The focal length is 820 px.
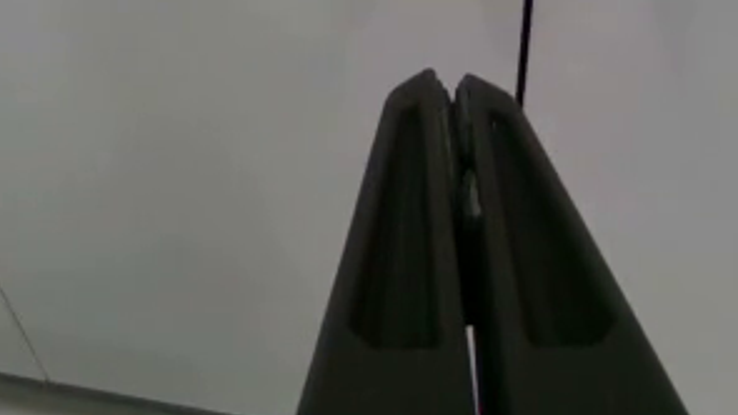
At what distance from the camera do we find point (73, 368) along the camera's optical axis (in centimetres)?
72.6

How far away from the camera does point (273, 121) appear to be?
0.474 metres

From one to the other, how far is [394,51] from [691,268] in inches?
8.73

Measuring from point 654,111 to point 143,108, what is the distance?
0.290 meters

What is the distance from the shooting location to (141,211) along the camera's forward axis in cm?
55.4

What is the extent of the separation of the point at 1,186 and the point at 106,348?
18.5 cm

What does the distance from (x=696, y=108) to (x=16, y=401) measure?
720 millimetres

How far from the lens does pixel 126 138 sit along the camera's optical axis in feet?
1.662

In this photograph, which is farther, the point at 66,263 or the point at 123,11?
the point at 66,263

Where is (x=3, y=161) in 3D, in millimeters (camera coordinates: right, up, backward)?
(-243, 31, -545)

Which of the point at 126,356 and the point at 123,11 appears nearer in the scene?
the point at 123,11

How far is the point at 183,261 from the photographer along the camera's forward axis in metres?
0.587

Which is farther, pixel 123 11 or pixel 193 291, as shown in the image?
pixel 193 291

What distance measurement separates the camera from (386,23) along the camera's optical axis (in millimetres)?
411

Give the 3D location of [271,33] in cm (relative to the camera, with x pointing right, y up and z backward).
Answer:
(-5.3, 9.3, -42.9)

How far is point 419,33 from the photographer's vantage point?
0.412 metres

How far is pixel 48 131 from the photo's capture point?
514mm

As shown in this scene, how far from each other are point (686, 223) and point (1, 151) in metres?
0.431

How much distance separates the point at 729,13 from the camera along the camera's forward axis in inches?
14.02

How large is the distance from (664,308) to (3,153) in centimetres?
43.7

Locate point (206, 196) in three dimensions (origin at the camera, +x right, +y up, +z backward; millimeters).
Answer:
(-106, 8, -531)
